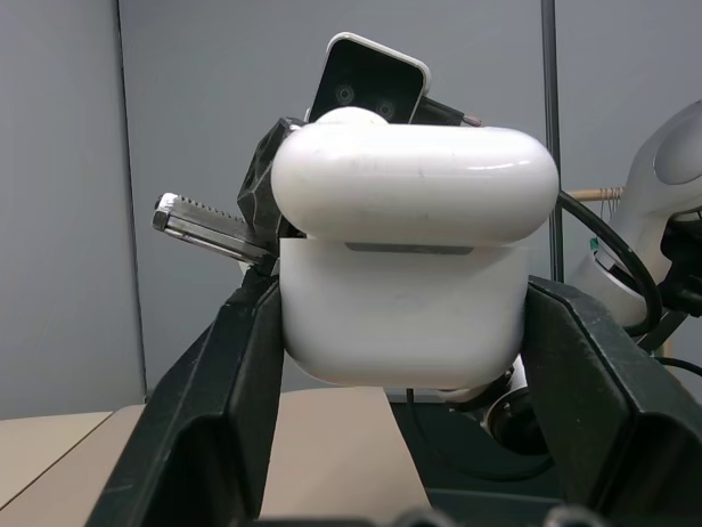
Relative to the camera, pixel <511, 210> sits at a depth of 7 centimetres.
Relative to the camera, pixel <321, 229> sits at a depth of 8 centimetres.
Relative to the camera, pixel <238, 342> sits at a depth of 7 centimetres.
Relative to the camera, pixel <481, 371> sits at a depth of 9 centimetres.
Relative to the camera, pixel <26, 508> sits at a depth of 42 centimetres.
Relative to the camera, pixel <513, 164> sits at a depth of 7 centimetres.
